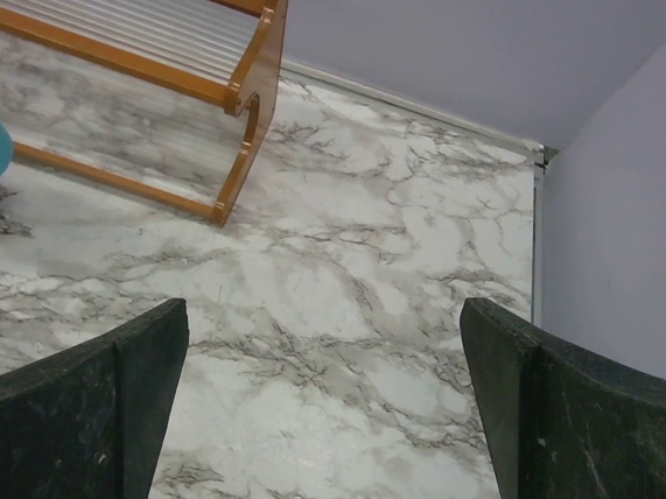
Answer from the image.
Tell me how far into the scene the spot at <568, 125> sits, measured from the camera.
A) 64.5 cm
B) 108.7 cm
A
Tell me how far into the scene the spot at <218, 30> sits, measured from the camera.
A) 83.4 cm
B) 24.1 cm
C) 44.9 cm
C
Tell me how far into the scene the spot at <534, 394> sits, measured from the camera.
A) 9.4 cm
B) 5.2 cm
A
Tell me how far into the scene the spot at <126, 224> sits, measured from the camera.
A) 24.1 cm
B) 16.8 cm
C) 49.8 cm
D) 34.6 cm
C
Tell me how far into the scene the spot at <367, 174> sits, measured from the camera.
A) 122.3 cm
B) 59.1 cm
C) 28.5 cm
B
